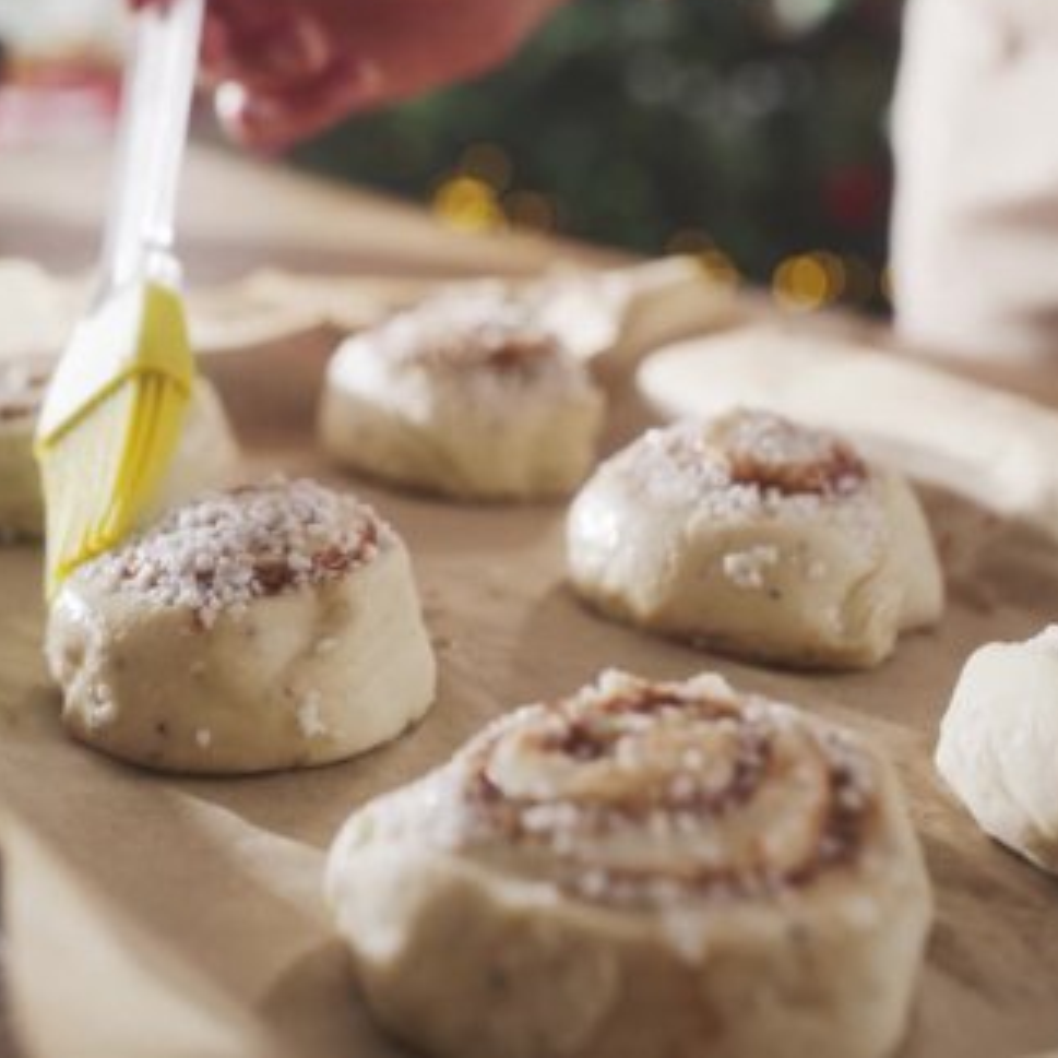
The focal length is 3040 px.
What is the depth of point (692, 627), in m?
0.660
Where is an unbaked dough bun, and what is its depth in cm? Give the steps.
Location: (244, 637)
Opposite edges: (50, 663), (420, 610)
Apparent size = sqrt((420 - 50)^2 + (663 - 610)^2) = 374 px
Actual size ≈ 7.5 cm
Distance = focal length * actual size / apparent size = 3040 * 7.5 / 374 = 61.0 cm
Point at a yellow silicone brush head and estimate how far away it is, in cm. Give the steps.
Location: (113, 424)
Opposite edges: (50, 594), (155, 283)
Apparent size = sqrt((155 - 50)^2 + (594 - 283)^2) = 328 px
Actual size ≈ 6.9 cm
Distance = focal length * actual size / apparent size = 3040 * 6.9 / 328 = 64.0 cm
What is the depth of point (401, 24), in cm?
85.5
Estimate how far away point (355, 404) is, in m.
0.751
